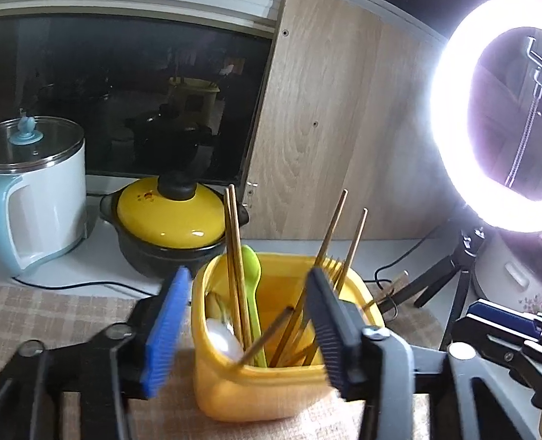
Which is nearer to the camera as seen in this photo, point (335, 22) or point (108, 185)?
point (335, 22)

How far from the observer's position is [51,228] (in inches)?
11.88

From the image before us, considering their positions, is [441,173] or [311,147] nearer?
[311,147]

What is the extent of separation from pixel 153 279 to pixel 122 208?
10.0cm

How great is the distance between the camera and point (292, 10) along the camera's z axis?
0.348 metres

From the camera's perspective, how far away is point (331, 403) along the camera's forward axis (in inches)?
11.55

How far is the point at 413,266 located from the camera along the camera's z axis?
1.894 feet

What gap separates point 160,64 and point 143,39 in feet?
0.170

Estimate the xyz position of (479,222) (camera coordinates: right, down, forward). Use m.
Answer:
(0.250, 0.008, 0.303)

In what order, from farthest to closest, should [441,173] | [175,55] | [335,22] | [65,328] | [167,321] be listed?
[441,173]
[175,55]
[335,22]
[65,328]
[167,321]

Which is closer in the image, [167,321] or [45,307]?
[167,321]

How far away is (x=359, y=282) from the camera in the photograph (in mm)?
264

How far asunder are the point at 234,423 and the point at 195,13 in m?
0.506

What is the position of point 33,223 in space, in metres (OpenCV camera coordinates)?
(-0.274, 0.010, 0.276)

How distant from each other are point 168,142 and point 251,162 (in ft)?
0.554

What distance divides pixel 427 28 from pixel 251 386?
688 millimetres

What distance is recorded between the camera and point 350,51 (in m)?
0.402

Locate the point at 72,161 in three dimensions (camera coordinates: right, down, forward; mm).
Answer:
(-235, -66, 302)

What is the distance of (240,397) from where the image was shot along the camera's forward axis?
0.194 m

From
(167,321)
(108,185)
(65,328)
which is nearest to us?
(167,321)

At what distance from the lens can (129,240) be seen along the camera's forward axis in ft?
1.067

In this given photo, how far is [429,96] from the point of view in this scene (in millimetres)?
491

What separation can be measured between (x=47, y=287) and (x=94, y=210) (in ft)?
0.589
